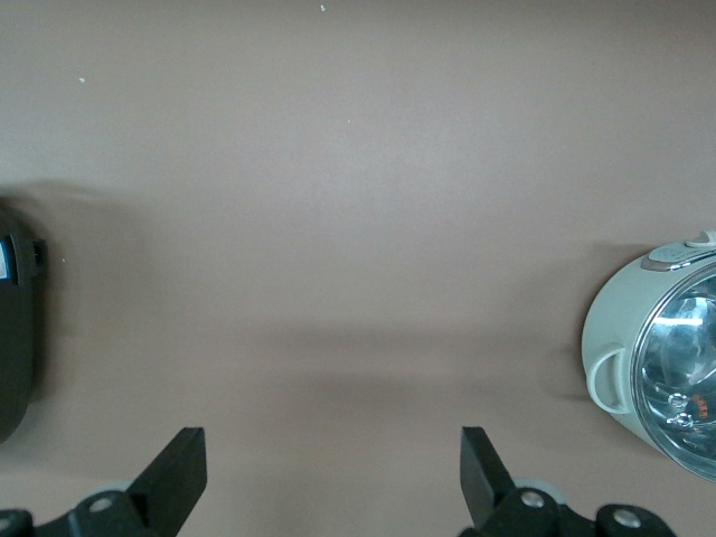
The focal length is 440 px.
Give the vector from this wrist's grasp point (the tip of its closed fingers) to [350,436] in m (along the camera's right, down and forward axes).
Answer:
(-0.005, 0.166, 0.439)

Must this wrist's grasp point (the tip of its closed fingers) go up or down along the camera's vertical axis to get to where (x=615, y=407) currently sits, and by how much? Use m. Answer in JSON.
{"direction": "down", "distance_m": 0.084}

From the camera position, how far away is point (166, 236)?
23.26 inches

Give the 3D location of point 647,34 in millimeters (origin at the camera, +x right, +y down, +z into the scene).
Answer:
(348, -292, 524)

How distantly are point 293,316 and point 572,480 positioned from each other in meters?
0.443

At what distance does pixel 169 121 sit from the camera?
1.882 ft

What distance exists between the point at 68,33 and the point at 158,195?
0.790 feet

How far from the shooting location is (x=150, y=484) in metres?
0.114

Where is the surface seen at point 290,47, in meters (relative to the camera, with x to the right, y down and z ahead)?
(-0.091, -0.290, 0.554)

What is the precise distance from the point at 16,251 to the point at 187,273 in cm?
20.6

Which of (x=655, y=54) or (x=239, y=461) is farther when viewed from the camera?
(x=239, y=461)

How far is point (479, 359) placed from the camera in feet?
1.905

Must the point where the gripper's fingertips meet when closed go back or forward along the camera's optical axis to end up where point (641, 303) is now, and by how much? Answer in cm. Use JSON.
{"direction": "forward", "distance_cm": 29.3}

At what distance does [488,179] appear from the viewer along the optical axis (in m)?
0.555

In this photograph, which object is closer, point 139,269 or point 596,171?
point 596,171

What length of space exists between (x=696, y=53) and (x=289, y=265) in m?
0.568

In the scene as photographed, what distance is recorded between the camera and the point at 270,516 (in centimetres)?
62.4

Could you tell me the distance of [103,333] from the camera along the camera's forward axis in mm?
612

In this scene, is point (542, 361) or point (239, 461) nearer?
point (542, 361)

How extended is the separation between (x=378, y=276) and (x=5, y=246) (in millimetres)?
469

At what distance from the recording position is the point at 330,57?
0.552 m

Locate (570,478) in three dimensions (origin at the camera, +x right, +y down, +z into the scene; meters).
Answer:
(0.286, 0.281, 0.590)

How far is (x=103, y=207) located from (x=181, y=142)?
0.471 feet

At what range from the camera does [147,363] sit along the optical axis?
24.10 inches

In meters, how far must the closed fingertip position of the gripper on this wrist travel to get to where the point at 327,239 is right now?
0.428
